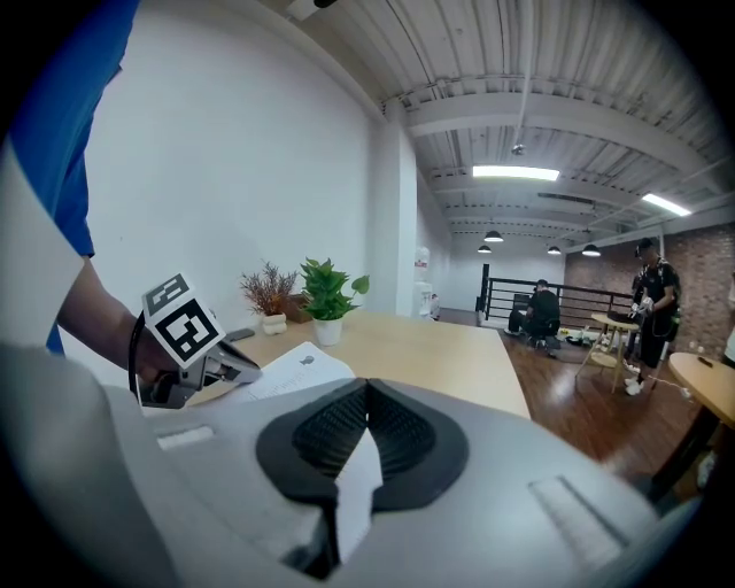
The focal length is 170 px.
<question>Is the surface at (471, 358) located more distant from the camera compared to the book at pixel (287, 370)?
Options: No | Yes</question>
<answer>Yes</answer>
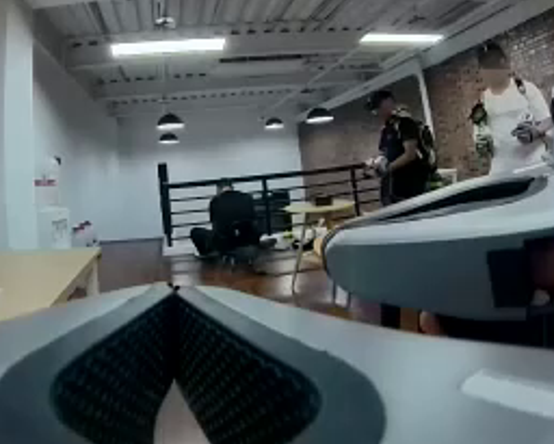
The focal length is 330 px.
<question>Is the surface at (345, 55) located more distant from the camera compared to the surface at (236, 5)?
Options: Yes | No</question>
<answer>Yes</answer>
